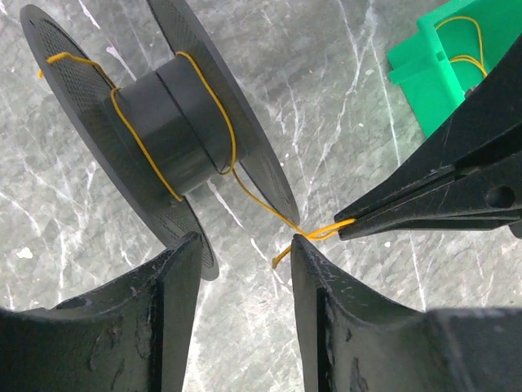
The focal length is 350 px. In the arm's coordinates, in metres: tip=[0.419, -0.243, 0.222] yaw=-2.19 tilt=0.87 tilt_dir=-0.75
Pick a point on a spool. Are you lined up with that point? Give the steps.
Spool: at (168, 106)
Where the gripper would land if lowered vertically: (223, 209)
Error right in the picture ≈ -0.040 m
Error up in the picture ≈ 0.068 m
Picture right, in the arm's axes = (cos(yaw), sin(yaw)) = (cos(-2.19), sin(-2.19)) = (-0.580, -0.814)
Picture up, in the arm's axes = (-sin(yaw), cos(yaw)) = (0.814, -0.580)
Move = error right × picture right + error up × picture up = -0.040 × (-0.580, -0.814) + 0.068 × (0.814, -0.580) = (0.079, -0.007) m
Target = tip + move = (0.419, -0.243) + (0.079, -0.007) = (0.498, -0.250) m
Distance to move = √(0.079² + (-0.007)²) = 0.079 m
Lined up (within 0.02 m)? 0.079 ≥ 0.02, so no
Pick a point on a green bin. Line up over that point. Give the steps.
Green bin: at (435, 81)
Where the gripper would land if lowered vertically: (223, 209)
Error right in the picture ≈ 0.183 m
Error up in the picture ≈ 0.118 m
Picture right, in the arm's axes = (cos(yaw), sin(yaw)) = (cos(-2.19), sin(-2.19)) = (-0.580, -0.814)
Picture up, in the arm's axes = (-sin(yaw), cos(yaw)) = (0.814, -0.580)
Move = error right × picture right + error up × picture up = 0.183 × (-0.580, -0.814) + 0.118 × (0.814, -0.580) = (-0.010, -0.217) m
Target = tip + move = (0.419, -0.243) + (-0.010, -0.217) = (0.409, -0.460) m
Distance to move = √((-0.010)² + (-0.217)²) = 0.217 m
Lined up to begin with (within 0.02 m)? 0.217 ≥ 0.02, so no
